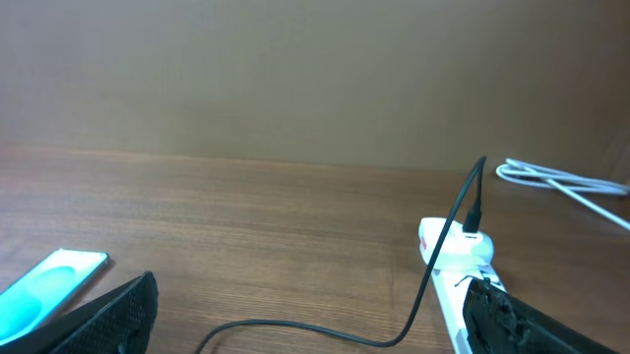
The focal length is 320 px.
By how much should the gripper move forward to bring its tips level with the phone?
roughly 15.9 centimetres
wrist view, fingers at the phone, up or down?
down
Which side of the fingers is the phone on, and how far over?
left 27.1 centimetres
